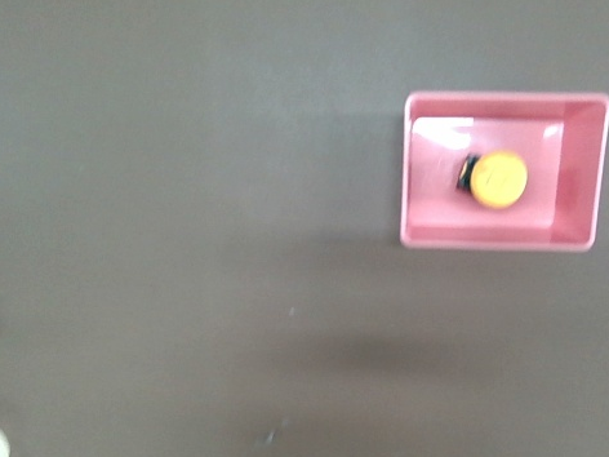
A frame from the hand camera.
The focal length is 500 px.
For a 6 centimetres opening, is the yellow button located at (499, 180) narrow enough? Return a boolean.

true

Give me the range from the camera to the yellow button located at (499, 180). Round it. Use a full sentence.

The distance between the camera and the yellow button located at (499, 180) comes out to 35 centimetres.

